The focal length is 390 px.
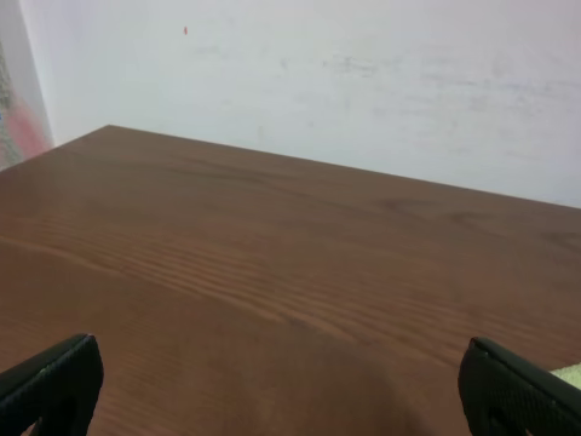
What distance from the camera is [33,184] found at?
511 millimetres

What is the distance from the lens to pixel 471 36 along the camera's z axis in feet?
1.744

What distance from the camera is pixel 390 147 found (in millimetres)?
629

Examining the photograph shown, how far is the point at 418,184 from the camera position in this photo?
1.926 feet

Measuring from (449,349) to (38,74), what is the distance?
2.850 feet

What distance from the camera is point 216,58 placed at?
64.9 cm

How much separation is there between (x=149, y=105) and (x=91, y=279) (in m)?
0.457

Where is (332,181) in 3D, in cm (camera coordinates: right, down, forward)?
(6.1, -5.4, 58.1)

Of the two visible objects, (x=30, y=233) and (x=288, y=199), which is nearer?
(x=30, y=233)

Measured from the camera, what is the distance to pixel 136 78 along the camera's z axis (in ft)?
2.324

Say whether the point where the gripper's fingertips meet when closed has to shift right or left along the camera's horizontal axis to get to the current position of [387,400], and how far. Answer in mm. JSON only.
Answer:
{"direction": "right", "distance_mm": 73}

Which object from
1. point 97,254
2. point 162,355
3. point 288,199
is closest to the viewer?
point 162,355

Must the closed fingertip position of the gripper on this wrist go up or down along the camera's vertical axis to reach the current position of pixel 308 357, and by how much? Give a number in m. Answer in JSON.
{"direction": "down", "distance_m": 0.075}

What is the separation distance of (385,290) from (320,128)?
348mm

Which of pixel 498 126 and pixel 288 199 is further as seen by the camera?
pixel 498 126

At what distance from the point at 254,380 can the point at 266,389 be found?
1.1 cm

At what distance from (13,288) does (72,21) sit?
567 millimetres

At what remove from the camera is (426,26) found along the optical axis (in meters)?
0.541

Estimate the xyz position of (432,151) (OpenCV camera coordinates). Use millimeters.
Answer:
(219, -102, 612)

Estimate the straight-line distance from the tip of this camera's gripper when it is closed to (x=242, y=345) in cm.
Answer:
22.7

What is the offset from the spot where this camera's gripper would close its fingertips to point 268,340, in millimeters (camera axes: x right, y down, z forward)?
(-14, 65, 221)

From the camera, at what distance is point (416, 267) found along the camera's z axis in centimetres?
41.6

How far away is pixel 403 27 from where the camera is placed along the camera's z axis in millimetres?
550

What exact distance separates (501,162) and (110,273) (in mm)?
550

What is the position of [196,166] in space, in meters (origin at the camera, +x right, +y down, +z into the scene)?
(-0.142, -0.078, 0.592)

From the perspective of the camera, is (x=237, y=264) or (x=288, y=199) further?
(x=288, y=199)

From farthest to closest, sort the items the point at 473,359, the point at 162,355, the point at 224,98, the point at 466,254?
1. the point at 224,98
2. the point at 466,254
3. the point at 162,355
4. the point at 473,359
